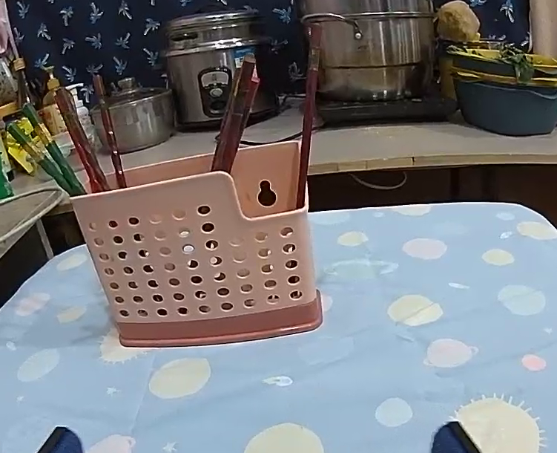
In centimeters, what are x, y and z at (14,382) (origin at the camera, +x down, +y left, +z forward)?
(13.6, 24.5, 35.7)

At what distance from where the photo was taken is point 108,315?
1.442 ft

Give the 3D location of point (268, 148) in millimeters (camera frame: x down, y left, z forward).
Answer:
(-64, 8, 375)

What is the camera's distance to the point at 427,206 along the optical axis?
0.569 m

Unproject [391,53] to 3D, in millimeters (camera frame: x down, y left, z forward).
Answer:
(-333, -213, 812)

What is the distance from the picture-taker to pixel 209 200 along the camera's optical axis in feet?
1.083

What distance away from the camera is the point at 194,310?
36.9 centimetres

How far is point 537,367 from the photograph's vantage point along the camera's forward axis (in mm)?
290

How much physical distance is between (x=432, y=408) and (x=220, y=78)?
80.7cm

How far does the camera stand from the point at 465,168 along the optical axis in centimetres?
78.2

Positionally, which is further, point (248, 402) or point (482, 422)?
point (248, 402)

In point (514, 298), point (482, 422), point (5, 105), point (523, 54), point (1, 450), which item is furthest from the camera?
point (5, 105)

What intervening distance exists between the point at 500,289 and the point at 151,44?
1.112 metres

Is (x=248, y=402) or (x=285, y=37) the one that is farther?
(x=285, y=37)

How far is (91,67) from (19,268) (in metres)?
0.780

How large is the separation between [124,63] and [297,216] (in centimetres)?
107.4

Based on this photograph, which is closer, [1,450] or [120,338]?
[1,450]

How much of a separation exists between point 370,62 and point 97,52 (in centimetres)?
79.3

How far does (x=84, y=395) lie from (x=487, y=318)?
341 millimetres

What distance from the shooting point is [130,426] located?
0.978 ft

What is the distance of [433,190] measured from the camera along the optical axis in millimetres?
801

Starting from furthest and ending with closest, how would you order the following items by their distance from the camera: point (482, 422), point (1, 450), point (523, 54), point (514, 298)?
point (523, 54)
point (514, 298)
point (1, 450)
point (482, 422)

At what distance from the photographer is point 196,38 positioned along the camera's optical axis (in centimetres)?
90.6
